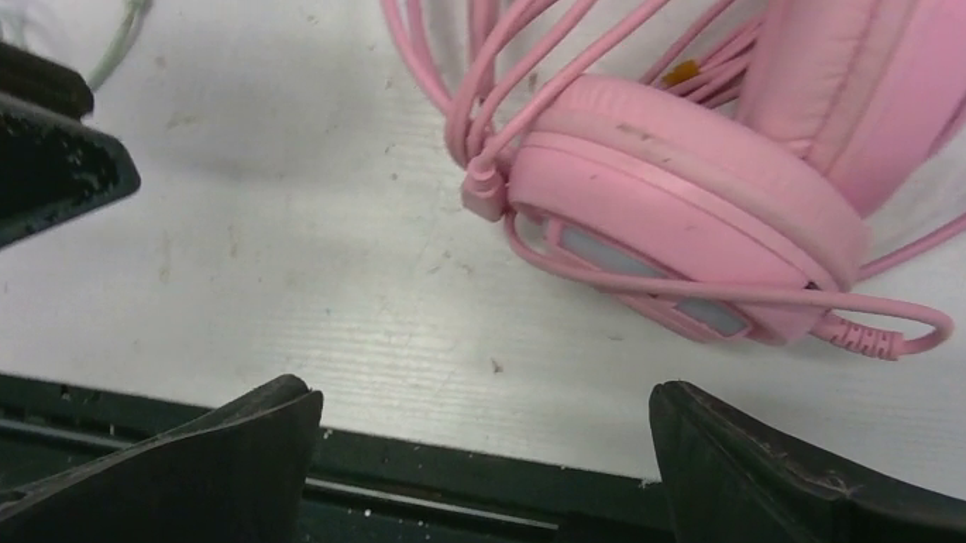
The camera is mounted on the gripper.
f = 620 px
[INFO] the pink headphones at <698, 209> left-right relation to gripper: Right
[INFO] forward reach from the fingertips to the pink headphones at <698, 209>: 3cm
